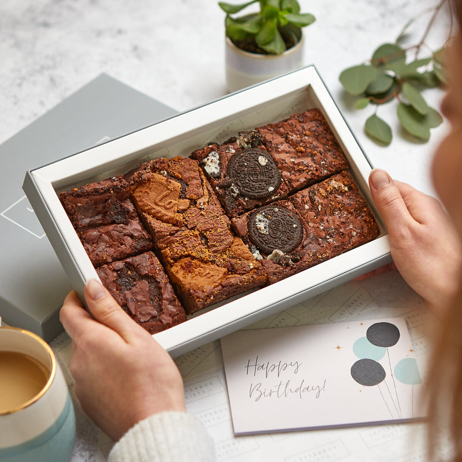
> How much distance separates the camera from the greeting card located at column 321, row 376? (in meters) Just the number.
0.650
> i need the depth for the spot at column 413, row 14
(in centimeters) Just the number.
94.3
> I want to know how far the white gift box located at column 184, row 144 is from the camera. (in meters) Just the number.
0.690
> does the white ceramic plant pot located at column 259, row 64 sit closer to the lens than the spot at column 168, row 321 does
No
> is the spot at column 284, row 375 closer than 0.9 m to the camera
Yes
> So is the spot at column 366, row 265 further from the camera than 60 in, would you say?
No
